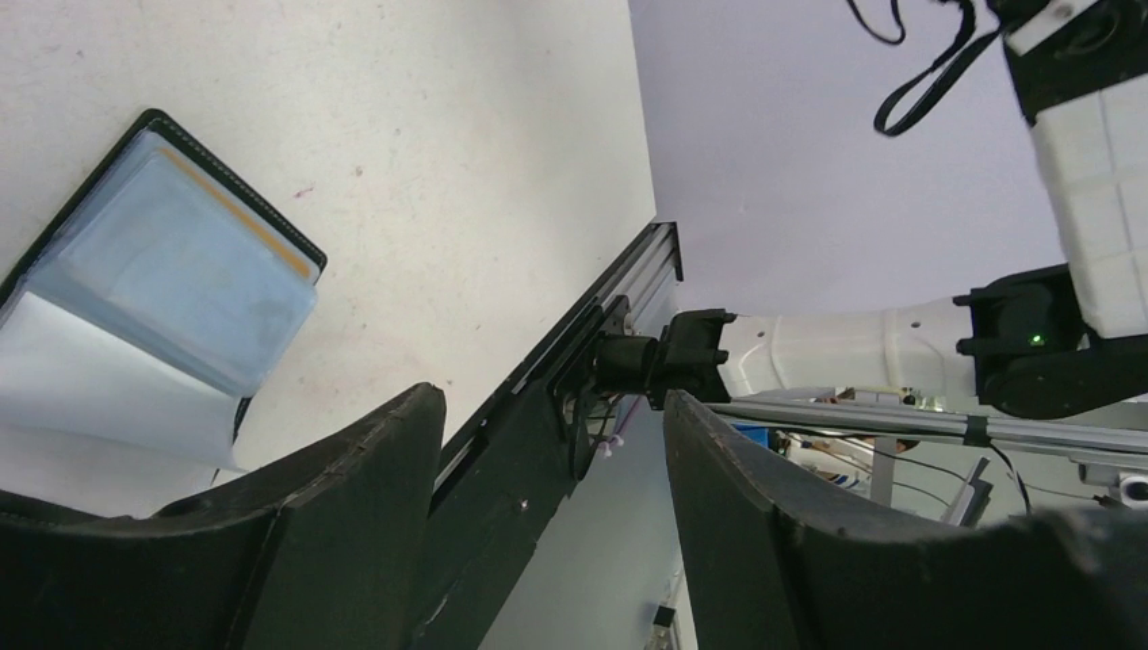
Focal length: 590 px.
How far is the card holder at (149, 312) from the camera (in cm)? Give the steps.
Physical size ≈ 12.6 cm
Edges: (93, 436), (222, 163)
Size in the image = √((222 − 93)² + (436 − 163)²) = 302 px
Depth = focal length × physical size ÷ size in the image = 590 × 12.6 ÷ 302 = 24.6 cm
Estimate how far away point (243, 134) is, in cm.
27.4
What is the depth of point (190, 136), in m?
0.25
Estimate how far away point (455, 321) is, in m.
0.42
